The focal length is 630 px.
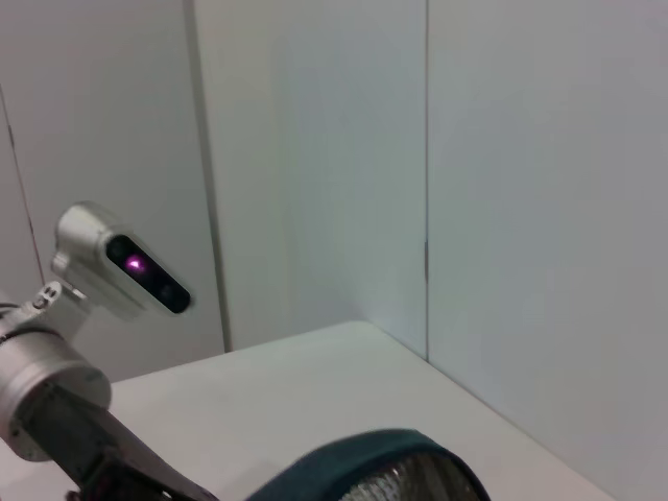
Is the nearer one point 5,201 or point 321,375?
point 321,375

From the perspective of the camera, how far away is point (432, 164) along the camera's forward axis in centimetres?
62.0

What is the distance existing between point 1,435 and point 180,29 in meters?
1.17

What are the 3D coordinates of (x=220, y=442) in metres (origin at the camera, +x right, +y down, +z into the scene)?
(-0.115, 0.180, 0.604)

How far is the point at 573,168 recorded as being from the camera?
1.561 feet

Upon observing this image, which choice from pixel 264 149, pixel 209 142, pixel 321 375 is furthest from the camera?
pixel 209 142

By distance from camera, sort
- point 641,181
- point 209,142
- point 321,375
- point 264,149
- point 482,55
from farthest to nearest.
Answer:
point 209,142, point 264,149, point 321,375, point 482,55, point 641,181

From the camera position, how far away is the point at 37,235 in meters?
1.41

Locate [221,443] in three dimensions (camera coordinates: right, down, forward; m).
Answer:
(-0.114, 0.181, 0.604)

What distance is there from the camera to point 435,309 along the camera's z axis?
2.202 feet

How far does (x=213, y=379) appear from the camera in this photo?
2.345 ft

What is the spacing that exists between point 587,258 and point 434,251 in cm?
18.9

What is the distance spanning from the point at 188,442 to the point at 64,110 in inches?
38.41

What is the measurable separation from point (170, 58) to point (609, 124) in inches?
44.12

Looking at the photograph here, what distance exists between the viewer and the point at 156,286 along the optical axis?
403 millimetres

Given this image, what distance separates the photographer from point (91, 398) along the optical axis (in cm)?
36.4

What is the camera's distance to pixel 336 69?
2.418 ft

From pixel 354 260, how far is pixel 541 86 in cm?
37.6

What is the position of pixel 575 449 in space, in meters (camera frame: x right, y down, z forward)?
(0.198, 0.166, 0.541)

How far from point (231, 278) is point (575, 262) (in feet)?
3.10

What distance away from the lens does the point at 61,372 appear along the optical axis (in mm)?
347

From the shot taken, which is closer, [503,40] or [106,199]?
[503,40]

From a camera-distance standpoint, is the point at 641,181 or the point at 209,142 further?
the point at 209,142
